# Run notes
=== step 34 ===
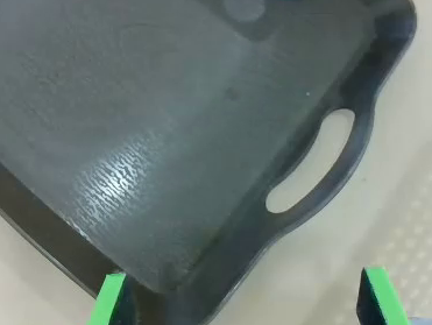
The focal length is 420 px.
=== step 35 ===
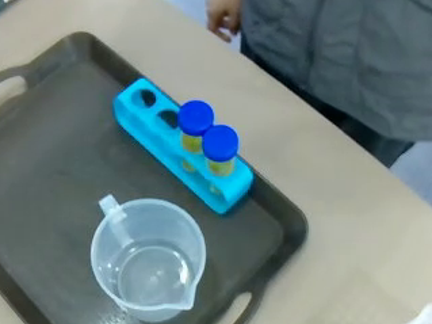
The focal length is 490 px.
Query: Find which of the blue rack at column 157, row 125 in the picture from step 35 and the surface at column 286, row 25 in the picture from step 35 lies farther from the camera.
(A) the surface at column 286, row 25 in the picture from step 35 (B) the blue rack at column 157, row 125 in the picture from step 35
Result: A
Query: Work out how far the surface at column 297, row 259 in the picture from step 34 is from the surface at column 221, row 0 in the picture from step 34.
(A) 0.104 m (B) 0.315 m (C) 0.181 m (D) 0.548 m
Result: C
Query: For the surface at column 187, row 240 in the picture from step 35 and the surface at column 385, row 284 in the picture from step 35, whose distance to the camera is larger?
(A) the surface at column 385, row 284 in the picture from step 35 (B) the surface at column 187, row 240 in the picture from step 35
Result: A
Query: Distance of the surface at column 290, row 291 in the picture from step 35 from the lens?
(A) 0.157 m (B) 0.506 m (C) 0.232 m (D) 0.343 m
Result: B
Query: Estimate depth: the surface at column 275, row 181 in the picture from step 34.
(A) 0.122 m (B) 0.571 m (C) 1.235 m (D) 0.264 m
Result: D
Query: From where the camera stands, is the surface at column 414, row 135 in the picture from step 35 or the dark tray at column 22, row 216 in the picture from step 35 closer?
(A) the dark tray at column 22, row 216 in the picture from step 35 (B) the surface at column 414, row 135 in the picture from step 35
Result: A
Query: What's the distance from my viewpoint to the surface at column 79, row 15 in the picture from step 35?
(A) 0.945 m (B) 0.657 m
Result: B
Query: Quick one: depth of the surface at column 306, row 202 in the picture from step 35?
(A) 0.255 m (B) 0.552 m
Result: B
